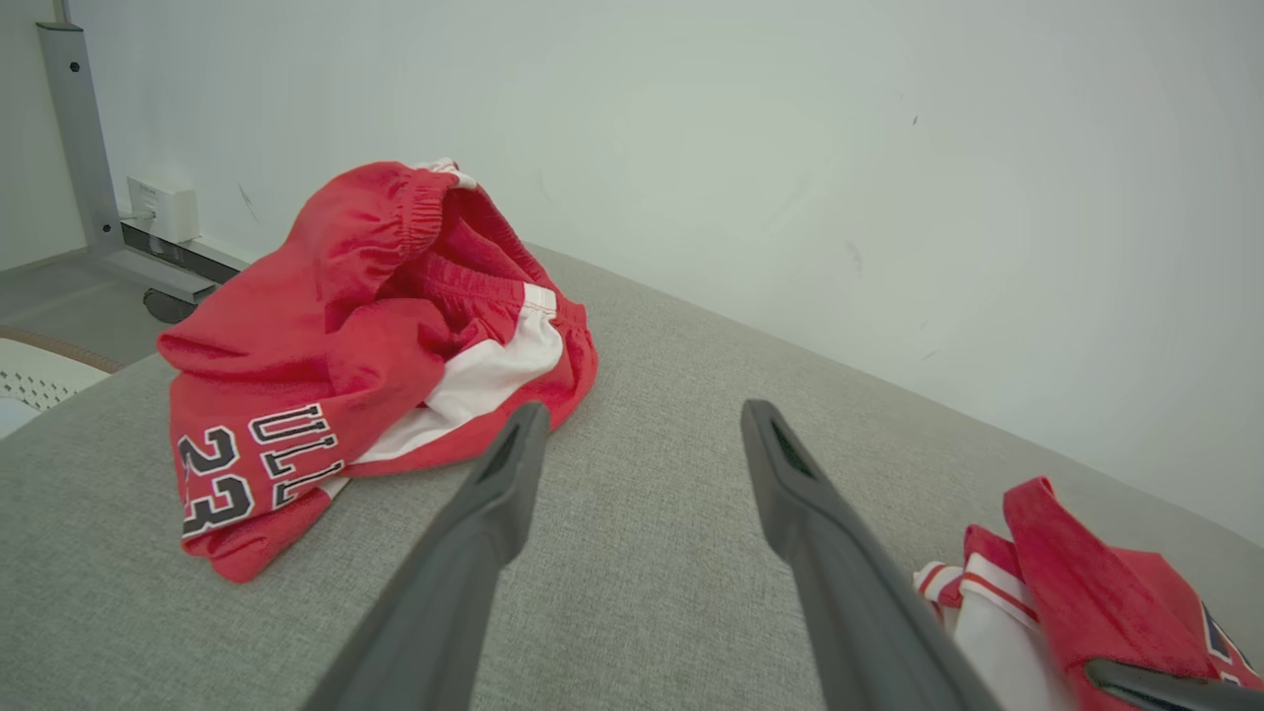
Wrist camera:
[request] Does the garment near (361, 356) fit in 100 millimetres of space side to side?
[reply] no
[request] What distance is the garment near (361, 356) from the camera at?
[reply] 18.6 centimetres from the camera.
